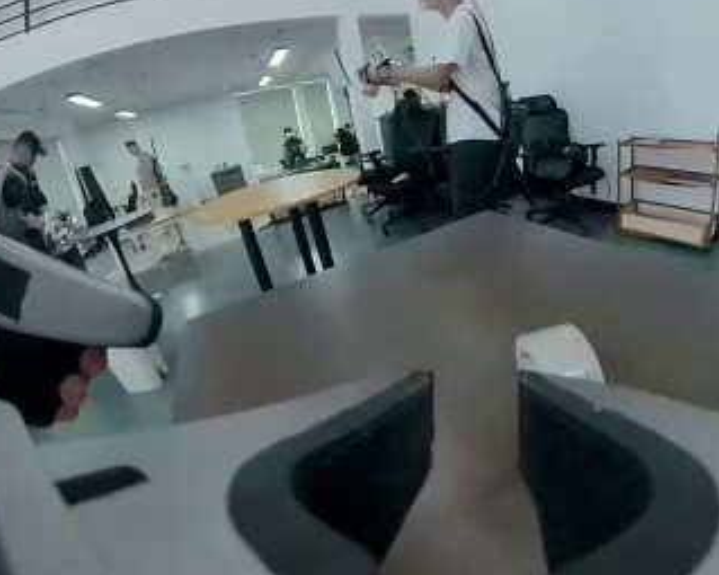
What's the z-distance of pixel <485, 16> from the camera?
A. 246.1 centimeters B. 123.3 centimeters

A. 246.1 centimeters

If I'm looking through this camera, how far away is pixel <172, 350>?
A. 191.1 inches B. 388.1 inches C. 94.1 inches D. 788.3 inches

C. 94.1 inches

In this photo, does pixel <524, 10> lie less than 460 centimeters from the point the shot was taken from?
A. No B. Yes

B. Yes

